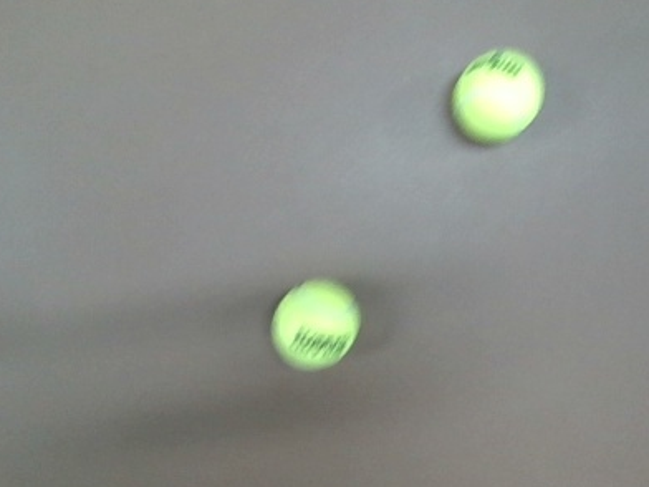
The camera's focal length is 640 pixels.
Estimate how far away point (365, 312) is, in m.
0.568
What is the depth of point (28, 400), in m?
0.567
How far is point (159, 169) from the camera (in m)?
0.543
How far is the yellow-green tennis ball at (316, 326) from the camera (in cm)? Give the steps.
True size: about 7.1 cm
Opposite edges: (316, 280), (316, 368)
Apparent size = 368 - 280 = 88 px
Distance = focal length * true size / apparent size = 640 * 7.1 / 88 = 51.6 cm
